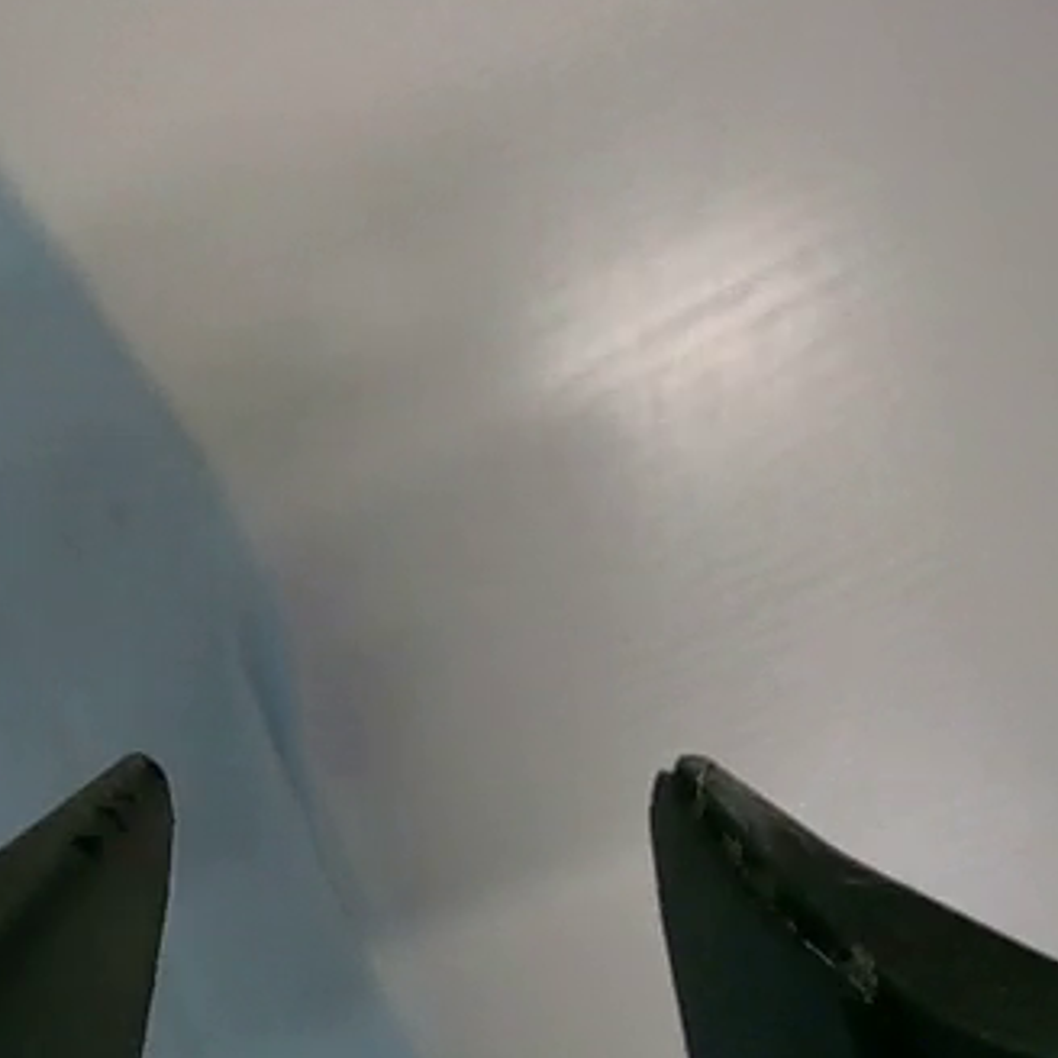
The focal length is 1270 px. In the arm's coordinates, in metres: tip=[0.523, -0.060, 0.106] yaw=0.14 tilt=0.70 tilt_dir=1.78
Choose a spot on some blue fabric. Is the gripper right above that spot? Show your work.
Blue fabric: pixel (37, 572)
Going straight down, the gripper lands at: (446, 614)
Gap right in the image ≈ -0.083 m
Gap up in the image ≈ 0.010 m
Image right, in the arm's axes = (cos(yaw), sin(yaw)) = (cos(0.14), sin(0.14)) = (0.990, 0.140)
Image up, in the arm's axes = (-sin(yaw), cos(yaw)) = (-0.140, 0.990)
Move = gap right * image right + gap up * image up = -0.083 * (0.990, 0.140) + 0.010 * (-0.140, 0.990) = (-0.084, -0.002) m
New position = tip + move = (0.523, -0.060) + (-0.084, -0.002) = (0.439, -0.062) m
Distance to move = sqrt((-0.084)^2 + (-0.002)^2) = 0.084 m
Lined up (within 0.02 m)? 0.084 >= 0.02, so no
